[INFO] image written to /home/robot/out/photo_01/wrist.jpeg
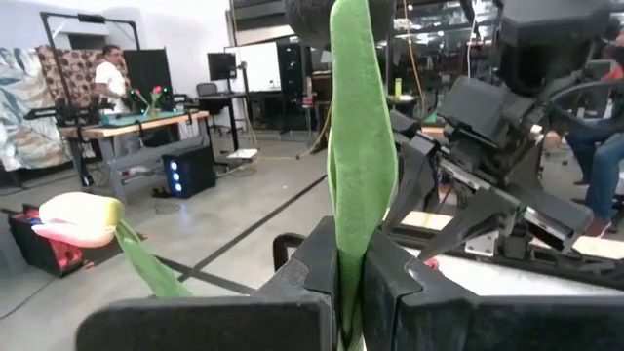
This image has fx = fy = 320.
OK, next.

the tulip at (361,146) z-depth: 0.08 meters
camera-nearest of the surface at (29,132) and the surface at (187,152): The surface at (187,152)
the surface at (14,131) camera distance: 3.78 meters
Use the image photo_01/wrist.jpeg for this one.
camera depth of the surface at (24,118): 3.74 meters
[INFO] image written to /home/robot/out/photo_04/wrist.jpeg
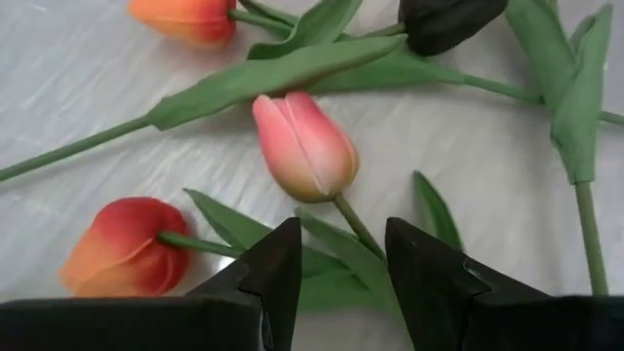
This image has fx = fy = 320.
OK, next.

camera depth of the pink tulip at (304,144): 0.11 meters
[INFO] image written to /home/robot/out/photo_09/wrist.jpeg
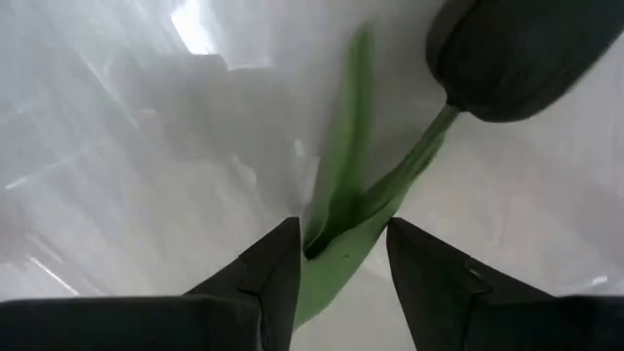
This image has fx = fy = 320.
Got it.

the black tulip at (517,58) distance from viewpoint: 0.08 meters
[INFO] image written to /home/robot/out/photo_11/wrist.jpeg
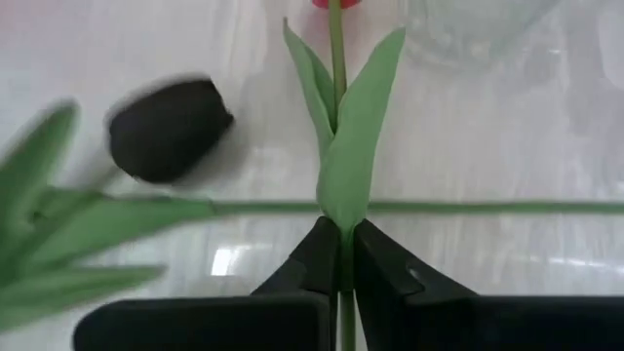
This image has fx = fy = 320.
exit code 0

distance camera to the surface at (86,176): 0.13 meters
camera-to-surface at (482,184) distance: 0.13 meters
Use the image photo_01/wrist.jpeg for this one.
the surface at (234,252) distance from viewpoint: 2.27 meters
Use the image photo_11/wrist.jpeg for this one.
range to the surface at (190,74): 0.14 meters
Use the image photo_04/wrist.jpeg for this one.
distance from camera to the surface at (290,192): 0.12 meters
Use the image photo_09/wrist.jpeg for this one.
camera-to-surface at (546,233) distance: 0.12 meters
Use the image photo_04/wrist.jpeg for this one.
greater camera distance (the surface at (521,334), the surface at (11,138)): The surface at (11,138)
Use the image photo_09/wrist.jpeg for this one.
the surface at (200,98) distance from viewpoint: 0.09 meters
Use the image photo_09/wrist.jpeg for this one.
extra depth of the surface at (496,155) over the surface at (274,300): 0.04 meters
